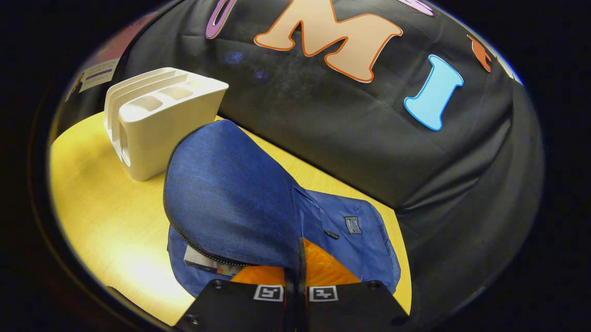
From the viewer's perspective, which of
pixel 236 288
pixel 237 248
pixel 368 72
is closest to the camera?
pixel 236 288

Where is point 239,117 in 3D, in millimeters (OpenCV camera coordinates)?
(-189, -187, 517)

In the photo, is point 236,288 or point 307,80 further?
point 307,80

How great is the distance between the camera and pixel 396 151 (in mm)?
436

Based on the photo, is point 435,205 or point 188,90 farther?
point 435,205

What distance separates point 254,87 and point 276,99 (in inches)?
3.44

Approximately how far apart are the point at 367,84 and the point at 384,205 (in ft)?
1.548

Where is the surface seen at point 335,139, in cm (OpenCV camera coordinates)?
(11.6, -8.8, 47.1)

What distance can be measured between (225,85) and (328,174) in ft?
1.347

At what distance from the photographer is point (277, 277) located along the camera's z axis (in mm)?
79

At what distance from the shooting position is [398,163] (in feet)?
1.482

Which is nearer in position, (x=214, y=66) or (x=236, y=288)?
(x=236, y=288)

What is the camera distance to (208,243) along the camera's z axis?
8.4cm

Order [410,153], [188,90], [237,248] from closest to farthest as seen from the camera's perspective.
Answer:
1. [237,248]
2. [188,90]
3. [410,153]

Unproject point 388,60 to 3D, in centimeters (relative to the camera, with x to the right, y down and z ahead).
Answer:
(25.0, -33.0, 30.9)

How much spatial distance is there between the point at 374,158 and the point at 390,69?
0.311 meters

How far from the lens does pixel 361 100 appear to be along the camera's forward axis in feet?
1.307

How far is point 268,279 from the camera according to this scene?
2.98 inches

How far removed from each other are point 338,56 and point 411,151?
1.251ft

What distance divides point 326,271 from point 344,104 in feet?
1.455

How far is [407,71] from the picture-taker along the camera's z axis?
0.310 metres

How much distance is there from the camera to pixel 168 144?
0.723 ft

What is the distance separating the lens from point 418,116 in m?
0.369
